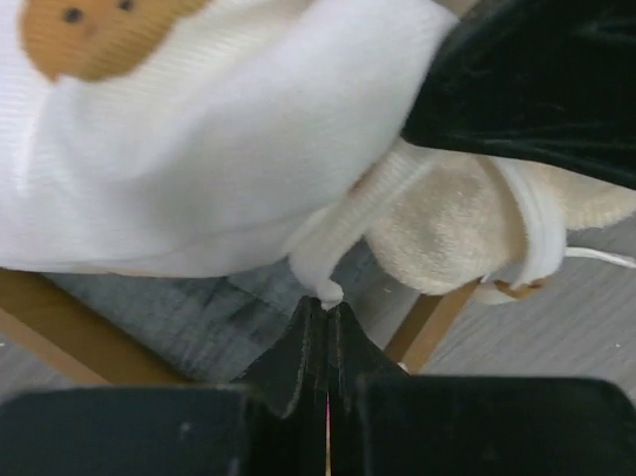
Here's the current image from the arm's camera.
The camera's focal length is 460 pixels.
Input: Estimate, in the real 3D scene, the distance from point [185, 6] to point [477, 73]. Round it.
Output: 2 inches
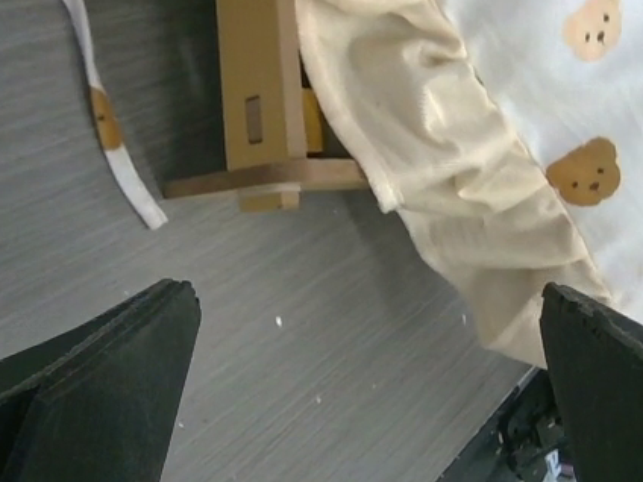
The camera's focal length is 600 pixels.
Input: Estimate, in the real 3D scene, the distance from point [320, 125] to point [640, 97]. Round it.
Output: 7 inches
